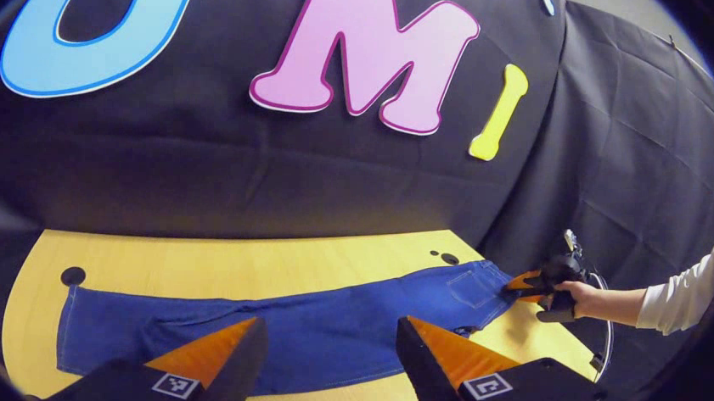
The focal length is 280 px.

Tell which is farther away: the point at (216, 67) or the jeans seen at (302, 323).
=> the jeans seen at (302, 323)
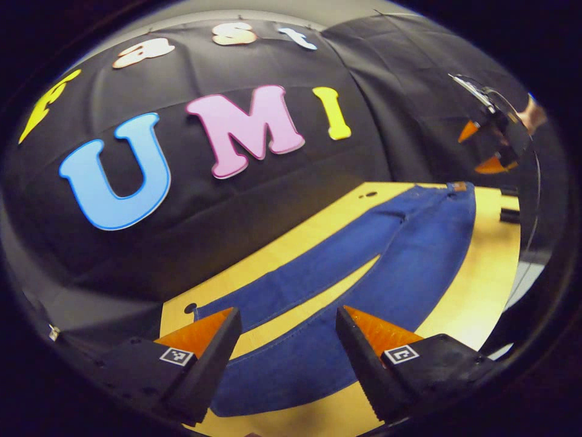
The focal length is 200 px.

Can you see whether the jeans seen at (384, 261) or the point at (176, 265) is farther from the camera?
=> the point at (176, 265)
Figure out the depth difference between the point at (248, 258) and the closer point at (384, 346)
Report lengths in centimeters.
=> 54.2 cm
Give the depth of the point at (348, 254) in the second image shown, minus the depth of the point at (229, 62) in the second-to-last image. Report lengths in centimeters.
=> 20.1 cm
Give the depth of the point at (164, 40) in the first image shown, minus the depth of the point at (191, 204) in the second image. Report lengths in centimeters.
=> -25.4 cm
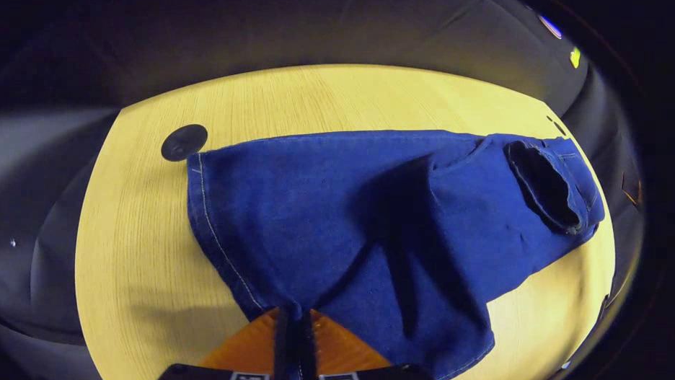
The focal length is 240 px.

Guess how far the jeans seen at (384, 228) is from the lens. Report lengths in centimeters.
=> 16.1 cm
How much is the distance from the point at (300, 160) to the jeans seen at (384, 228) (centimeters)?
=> 8.6 cm
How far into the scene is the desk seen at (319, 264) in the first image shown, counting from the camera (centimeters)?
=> 50.8 cm
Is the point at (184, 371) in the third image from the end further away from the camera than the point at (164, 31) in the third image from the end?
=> no
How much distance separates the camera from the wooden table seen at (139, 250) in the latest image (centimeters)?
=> 12.6 cm
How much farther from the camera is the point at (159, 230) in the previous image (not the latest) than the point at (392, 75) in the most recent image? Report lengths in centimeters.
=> 15.2 cm
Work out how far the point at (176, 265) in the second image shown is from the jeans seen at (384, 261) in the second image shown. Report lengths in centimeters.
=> 55.5 cm
